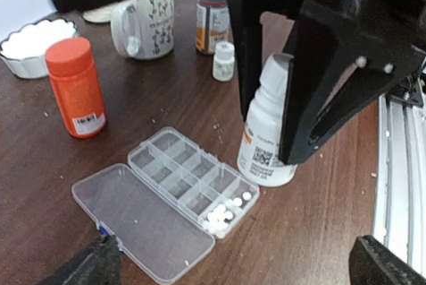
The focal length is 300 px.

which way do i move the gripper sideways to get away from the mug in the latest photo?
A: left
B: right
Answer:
B
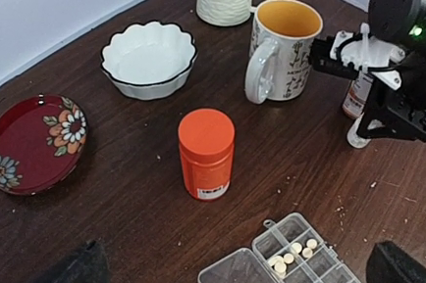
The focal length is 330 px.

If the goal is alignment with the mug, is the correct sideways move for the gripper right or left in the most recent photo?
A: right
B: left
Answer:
A
